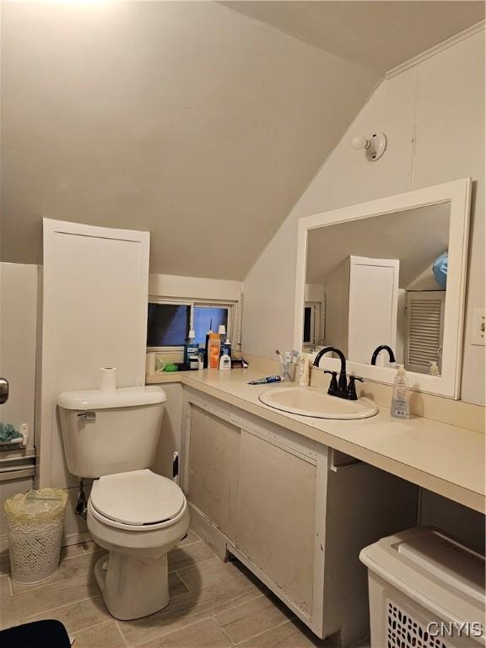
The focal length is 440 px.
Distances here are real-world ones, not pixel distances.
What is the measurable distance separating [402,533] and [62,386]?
1538mm

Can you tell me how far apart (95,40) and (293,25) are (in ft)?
2.26

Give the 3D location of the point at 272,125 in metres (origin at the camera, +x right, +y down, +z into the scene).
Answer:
(0.13, -0.87, 1.91)

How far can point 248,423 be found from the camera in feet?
5.98

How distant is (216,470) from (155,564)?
1.69ft

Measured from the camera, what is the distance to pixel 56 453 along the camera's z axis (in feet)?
6.66

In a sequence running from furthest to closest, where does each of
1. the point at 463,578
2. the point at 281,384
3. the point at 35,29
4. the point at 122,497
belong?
the point at 281,384, the point at 122,497, the point at 35,29, the point at 463,578

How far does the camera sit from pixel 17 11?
4.46 feet

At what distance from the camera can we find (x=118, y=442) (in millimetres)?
1945

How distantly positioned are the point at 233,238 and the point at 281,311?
0.48 metres

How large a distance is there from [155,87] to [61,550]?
2046mm

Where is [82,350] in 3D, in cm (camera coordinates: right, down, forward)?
(-76, 13, 206)

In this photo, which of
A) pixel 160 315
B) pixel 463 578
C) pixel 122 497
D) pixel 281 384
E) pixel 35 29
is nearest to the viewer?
pixel 463 578

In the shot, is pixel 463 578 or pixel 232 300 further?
pixel 232 300

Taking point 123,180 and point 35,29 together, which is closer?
point 35,29

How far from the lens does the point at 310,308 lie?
2.16m

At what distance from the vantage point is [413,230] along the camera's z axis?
1686 mm

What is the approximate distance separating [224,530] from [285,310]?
111 centimetres

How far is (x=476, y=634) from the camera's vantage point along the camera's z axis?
948mm

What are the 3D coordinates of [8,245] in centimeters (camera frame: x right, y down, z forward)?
(-108, -36, 201)

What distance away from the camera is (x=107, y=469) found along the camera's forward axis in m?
1.94

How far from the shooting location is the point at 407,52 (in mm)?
1663
